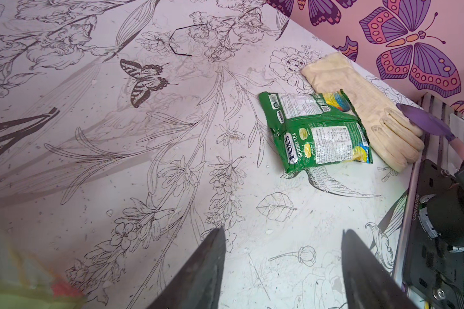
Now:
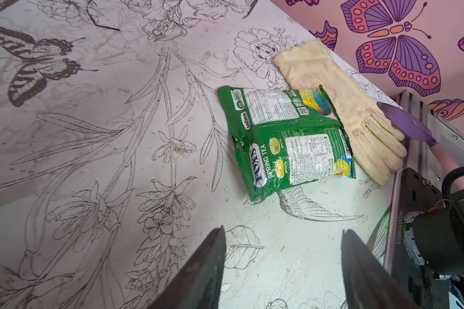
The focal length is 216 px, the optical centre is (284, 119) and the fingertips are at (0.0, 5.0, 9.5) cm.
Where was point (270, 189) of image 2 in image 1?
[300, 165]
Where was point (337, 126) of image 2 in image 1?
[355, 120]
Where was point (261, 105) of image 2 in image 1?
[292, 104]
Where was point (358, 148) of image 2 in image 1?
[376, 140]
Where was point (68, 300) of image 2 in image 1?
[173, 223]
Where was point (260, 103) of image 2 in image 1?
[291, 103]
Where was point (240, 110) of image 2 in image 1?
[276, 109]
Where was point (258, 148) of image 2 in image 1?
[290, 135]
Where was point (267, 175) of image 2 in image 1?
[297, 155]
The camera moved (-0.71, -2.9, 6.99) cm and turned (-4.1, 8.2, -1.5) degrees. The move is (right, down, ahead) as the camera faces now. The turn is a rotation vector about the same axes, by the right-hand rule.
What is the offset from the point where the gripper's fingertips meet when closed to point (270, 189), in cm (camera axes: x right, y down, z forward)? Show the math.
Match in image 1: (300, 165)
Lens distortion: small
Without the rotation = (300, 165) rotated by (4.1, -8.2, 1.5) degrees = (268, 149)
Parallax in y = 149 - 189 = -40 px
Pixels from centre = 149 - 119 = 30 px
Depth = (focal length * move down - pixels from centre * move ahead) / parallax = (216 * (-2.9) - 30 * 6.99) / (-40) = (-626.4 - 209.7) / (-40) = -836.1 / (-40) = 20.9 cm
Right of the camera: about -1.3 cm
Down from the camera: about 6.4 cm
Offset = (right, down, depth) - fingertips = (-1.3, 6.4, 20.9) - (0.0, 5.0, 9.5) = (-1.3, 1.4, 11.4) cm
Would closing now pinch that exact spot? no
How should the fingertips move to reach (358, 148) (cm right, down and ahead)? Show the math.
Match in image 1: (376, 140)
Lens distortion: small
Without the rotation = (376, 140) rotated by (4.1, -8.2, 1.5) degrees = (341, 126)
Parallax in y = 126 - 148 = -22 px
Pixels from centre = 126 - 119 = 7 px
Depth = (focal length * move down - pixels from centre * move ahead) / parallax = (216 * (-2.9) - 7 * 6.99) / (-22) = (-626.4 - 48.93) / (-22) = -675.33 / (-22) = 30.7 cm
Right of the camera: about 10.6 cm
Down from the camera: about 3.8 cm
Offset = (right, down, depth) - fingertips = (10.6, 3.8, 30.7) - (0.0, 5.0, 9.5) = (10.6, -1.2, 21.2) cm
Would closing now pinch that exact spot? no
